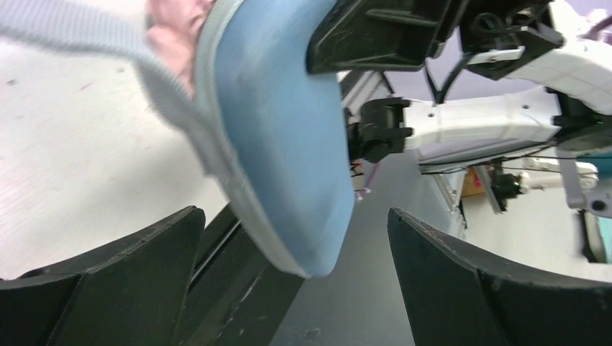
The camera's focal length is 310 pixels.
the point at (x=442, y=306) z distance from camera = 8.9cm
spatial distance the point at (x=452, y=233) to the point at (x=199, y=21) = 95.9cm
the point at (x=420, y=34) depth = 15.7cm
